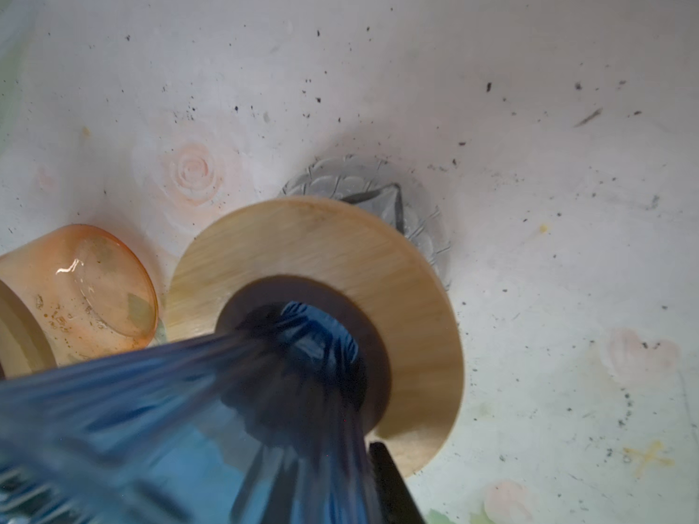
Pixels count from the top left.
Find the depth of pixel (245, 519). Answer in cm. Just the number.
4.9

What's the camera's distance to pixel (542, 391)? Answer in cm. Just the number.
19.9

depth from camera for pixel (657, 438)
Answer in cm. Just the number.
19.1

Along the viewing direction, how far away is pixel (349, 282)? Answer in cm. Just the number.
8.6

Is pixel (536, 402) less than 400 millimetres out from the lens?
yes

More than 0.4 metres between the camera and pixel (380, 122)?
no

